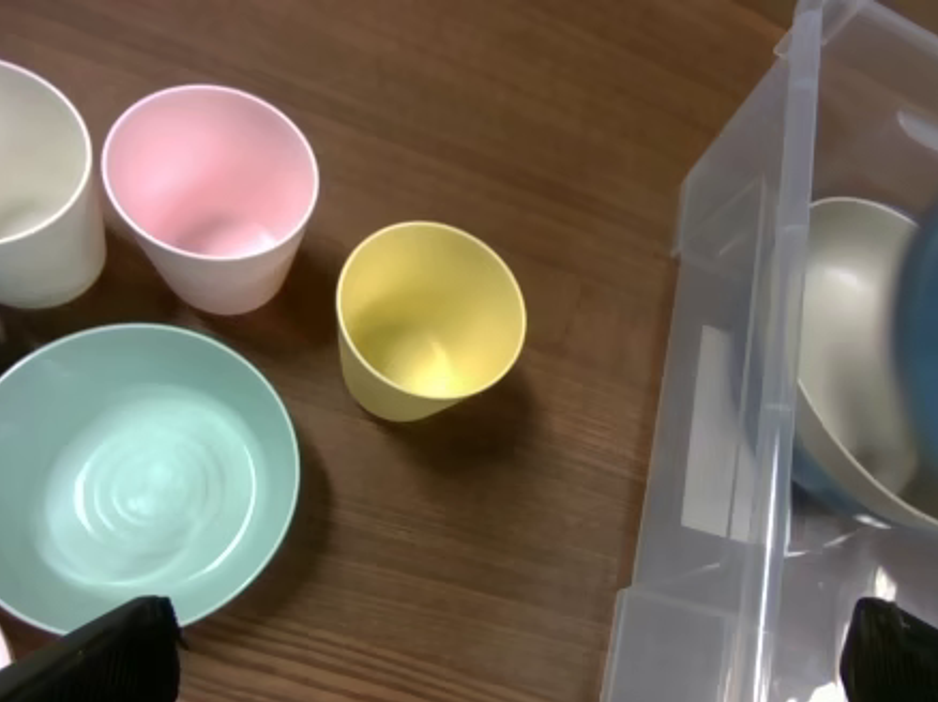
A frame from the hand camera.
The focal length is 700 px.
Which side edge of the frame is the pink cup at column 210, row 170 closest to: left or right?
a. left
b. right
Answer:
a. left
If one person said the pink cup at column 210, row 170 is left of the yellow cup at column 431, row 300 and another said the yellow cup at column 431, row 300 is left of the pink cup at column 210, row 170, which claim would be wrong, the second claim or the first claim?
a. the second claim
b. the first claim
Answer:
a. the second claim
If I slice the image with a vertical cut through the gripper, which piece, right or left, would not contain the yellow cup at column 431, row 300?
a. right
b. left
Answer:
a. right
